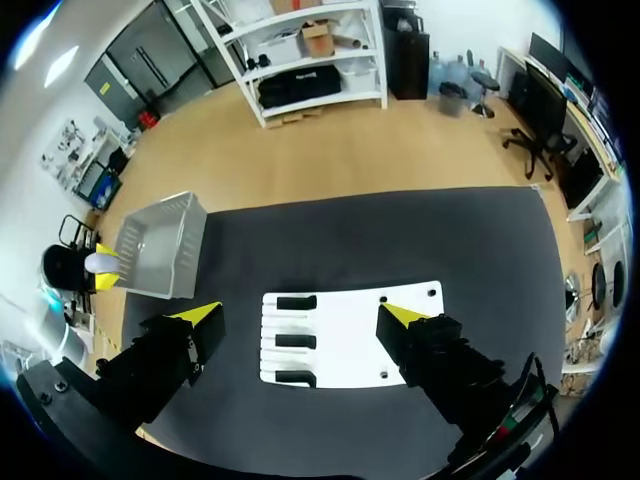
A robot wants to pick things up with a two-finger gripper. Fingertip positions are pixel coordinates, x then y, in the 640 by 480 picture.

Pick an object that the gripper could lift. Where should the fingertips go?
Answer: [[299, 292], [299, 316]]

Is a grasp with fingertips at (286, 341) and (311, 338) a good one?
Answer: No

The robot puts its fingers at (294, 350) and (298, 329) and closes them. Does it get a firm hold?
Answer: Yes

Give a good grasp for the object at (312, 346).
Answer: [[298, 327], [298, 352]]

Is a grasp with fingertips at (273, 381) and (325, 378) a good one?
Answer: Yes

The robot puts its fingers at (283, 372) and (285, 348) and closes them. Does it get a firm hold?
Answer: No

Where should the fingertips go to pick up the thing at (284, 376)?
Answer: [[298, 387], [299, 363]]

